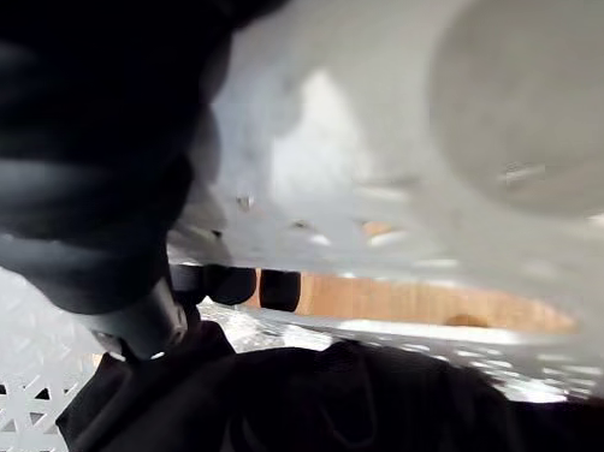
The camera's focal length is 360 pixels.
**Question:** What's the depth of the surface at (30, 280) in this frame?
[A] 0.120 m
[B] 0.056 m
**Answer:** B

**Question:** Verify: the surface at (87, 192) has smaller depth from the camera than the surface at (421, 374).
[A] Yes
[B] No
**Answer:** A

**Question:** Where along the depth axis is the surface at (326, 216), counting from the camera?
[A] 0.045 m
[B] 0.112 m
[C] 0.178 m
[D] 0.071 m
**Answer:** D

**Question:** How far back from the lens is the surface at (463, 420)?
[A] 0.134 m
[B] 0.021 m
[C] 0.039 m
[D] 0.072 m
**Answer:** A

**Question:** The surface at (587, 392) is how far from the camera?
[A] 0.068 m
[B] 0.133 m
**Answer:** B

